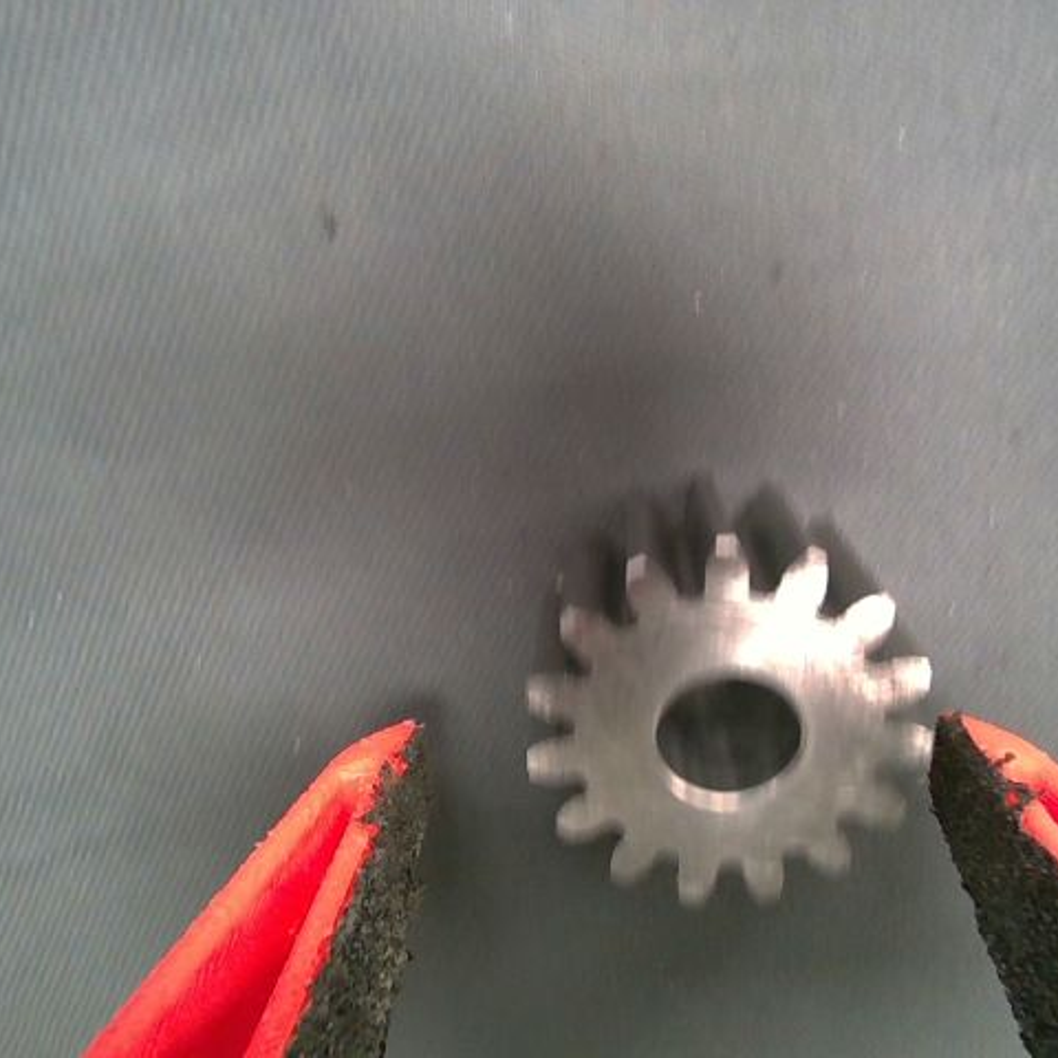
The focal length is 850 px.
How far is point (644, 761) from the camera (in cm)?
8.6
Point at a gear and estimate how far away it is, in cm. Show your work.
Location: (724, 633)
Edges: (543, 719), (891, 719)
Apparent size = 891 − 543 = 348 px
Actual size ≈ 3.4 cm
Depth = focal length × actual size ÷ apparent size = 850 × 3.4 ÷ 348 = 8.3 cm
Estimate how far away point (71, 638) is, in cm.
10.9
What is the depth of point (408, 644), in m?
0.108
